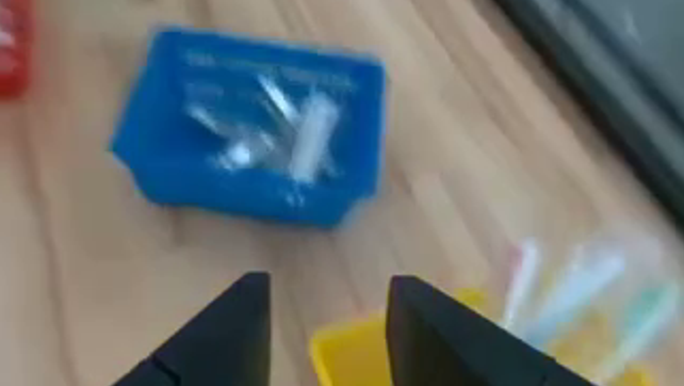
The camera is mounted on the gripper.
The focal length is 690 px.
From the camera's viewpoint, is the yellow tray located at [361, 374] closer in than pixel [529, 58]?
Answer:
yes
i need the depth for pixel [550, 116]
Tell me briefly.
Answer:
Its depth is about 50.0 cm.
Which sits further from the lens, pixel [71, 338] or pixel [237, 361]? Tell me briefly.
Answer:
Pixel [71, 338] is deeper.
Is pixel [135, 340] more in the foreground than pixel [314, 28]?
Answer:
yes
